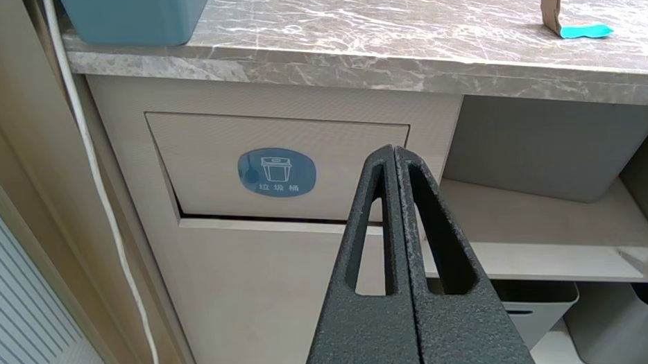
What's the camera's distance to the blue sticker at column 275, row 171 in cm? Number only.
Answer: 59.6
For my lab report, what is the width of the blue sticker at column 275, row 171 in cm? Number only.
Answer: 10.2
